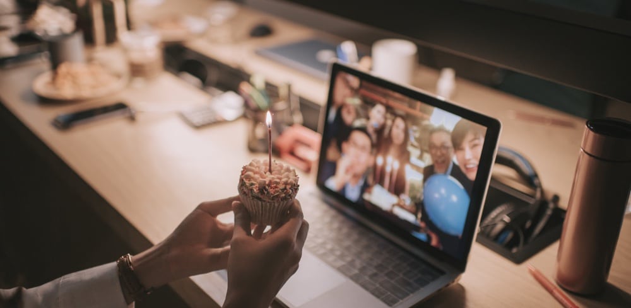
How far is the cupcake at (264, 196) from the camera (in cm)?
89.8
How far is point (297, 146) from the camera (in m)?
1.426
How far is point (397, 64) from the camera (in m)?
1.713
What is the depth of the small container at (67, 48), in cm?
177.8
